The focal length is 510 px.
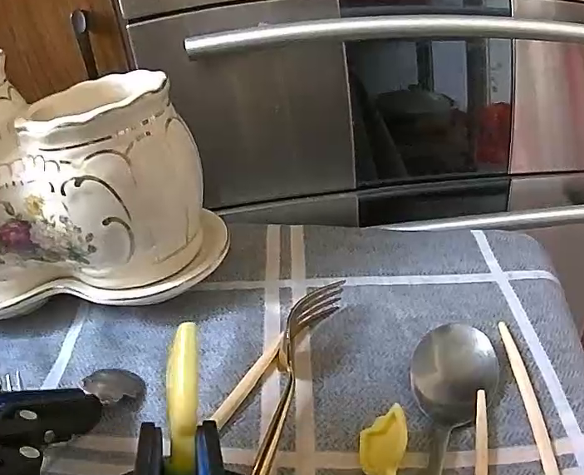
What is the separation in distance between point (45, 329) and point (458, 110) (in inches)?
18.08

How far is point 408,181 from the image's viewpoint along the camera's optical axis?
0.56m

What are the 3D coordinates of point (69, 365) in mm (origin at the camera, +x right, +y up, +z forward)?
(-114, -65, 240)

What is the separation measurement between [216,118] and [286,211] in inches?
4.94

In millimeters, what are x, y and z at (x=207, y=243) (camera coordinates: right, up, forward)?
(-48, -3, 286)

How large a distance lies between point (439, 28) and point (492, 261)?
0.822 feet

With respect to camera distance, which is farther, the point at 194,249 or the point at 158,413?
the point at 194,249

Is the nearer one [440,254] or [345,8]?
[440,254]

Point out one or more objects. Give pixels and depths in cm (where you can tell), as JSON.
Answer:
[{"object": "steel oven", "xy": [388, 61], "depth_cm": 49.1}, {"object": "steel spoon", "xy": [453, 366], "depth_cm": 20.7}, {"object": "yellow tulip-topped green utensil", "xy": [181, 370]}]

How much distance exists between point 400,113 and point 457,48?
0.10 meters

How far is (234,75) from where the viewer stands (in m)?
0.47

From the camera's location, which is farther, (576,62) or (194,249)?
(576,62)

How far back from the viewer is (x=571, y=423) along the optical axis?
18.8 centimetres

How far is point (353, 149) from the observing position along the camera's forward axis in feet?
1.75

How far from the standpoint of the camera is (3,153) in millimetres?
223

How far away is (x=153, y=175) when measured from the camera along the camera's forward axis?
0.23m

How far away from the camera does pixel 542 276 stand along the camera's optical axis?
276mm

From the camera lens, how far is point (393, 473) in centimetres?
16.8
